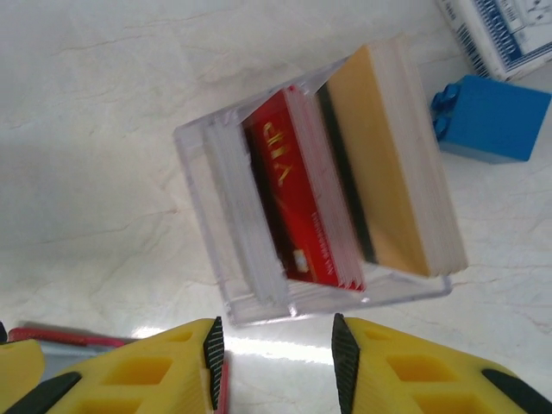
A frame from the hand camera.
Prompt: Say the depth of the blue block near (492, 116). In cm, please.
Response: 15.5cm

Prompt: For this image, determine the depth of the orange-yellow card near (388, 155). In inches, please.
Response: 4.7in

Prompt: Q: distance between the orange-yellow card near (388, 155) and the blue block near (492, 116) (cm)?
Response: 7.4cm

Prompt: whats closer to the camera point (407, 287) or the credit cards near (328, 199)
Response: the credit cards near (328, 199)

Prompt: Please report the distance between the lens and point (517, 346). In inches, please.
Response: 7.5in

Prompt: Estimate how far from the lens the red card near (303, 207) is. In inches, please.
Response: 5.6in

